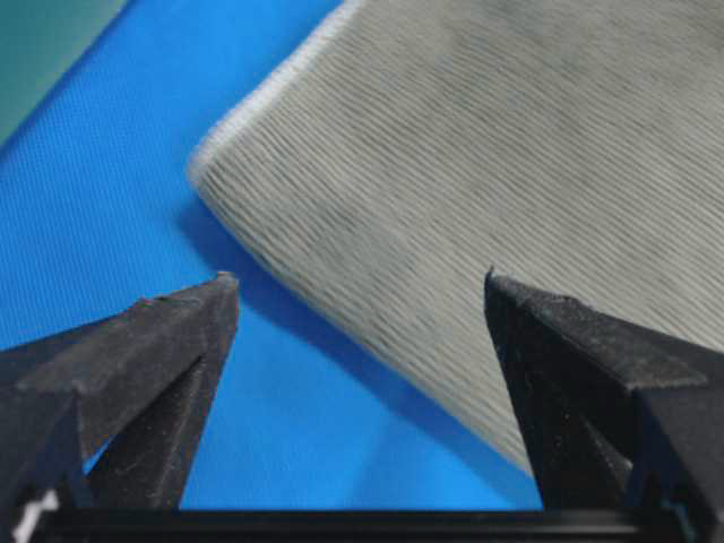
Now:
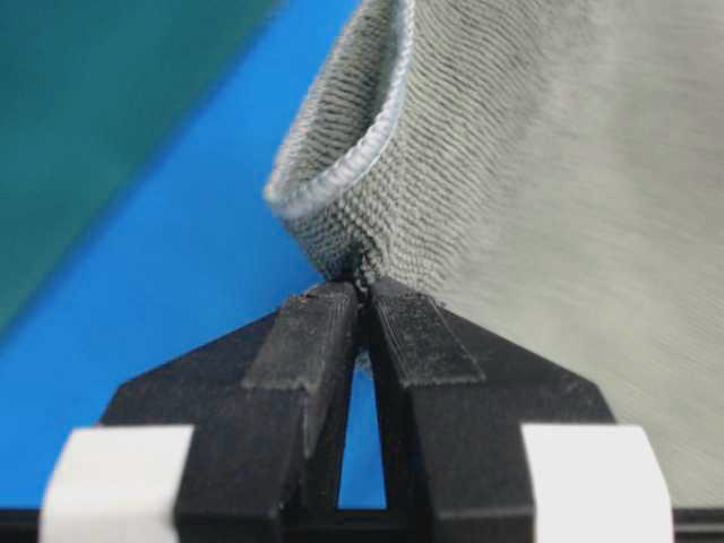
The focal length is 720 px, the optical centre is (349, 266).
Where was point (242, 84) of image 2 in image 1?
out of view
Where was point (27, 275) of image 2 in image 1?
out of view
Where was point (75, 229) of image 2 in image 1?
out of view
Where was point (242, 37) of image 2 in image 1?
out of view
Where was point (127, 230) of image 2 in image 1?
[42, 173]
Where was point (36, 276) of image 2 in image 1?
out of view
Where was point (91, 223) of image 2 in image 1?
out of view
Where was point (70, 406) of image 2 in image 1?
out of view
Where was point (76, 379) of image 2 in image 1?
out of view
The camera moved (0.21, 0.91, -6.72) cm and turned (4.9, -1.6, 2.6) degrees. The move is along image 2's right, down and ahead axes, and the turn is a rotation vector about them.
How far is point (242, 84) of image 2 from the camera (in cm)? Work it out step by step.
Match in image 1: out of view, so can't triangulate
Estimated depth: about 30.1 cm
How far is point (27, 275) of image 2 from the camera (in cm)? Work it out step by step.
Match in image 1: out of view, so can't triangulate
Estimated depth: about 27.0 cm
